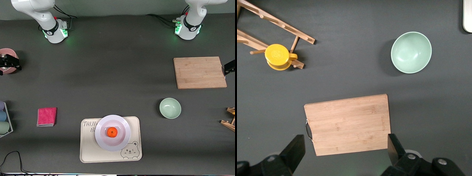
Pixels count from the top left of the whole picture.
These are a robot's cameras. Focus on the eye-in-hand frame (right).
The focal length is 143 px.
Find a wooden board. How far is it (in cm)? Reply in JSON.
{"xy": [347, 125], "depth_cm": 58.2}
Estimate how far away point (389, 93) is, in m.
0.561
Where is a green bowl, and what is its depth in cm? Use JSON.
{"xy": [411, 52], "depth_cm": 51.3}
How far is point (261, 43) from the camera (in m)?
0.507
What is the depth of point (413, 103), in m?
0.569
